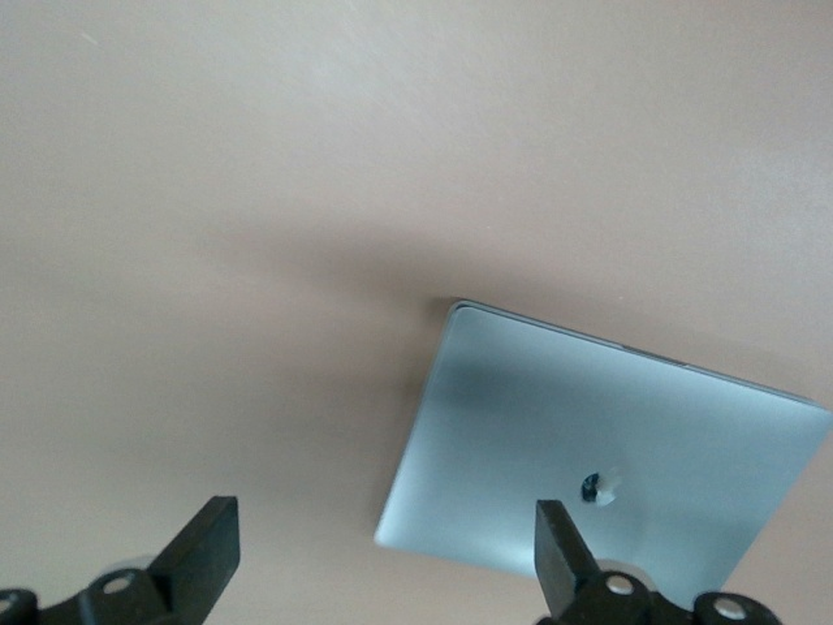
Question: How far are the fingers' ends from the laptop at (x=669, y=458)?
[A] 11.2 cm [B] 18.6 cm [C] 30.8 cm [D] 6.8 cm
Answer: C

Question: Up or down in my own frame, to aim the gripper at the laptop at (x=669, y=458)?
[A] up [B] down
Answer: B

